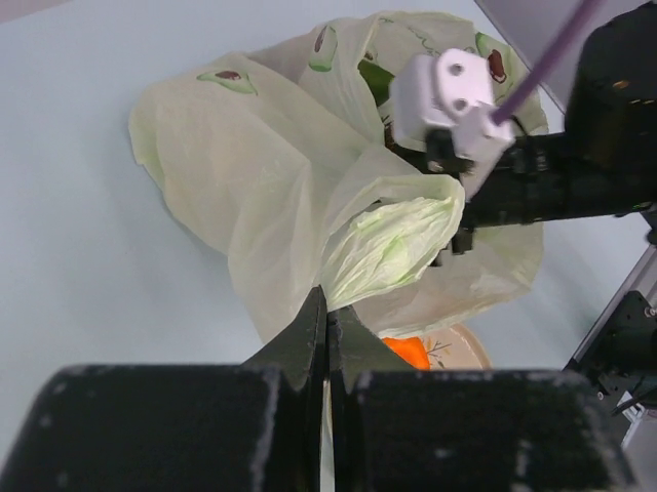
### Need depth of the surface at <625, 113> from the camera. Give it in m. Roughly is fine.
About 0.19 meters

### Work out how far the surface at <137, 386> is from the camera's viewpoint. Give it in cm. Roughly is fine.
About 4 centimeters

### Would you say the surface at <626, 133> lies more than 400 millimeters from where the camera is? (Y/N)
N

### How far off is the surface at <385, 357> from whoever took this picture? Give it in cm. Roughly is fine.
About 9 centimeters

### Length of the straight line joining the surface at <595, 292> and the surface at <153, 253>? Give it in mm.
About 572 millimeters

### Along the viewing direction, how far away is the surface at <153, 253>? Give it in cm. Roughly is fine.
About 39 centimeters

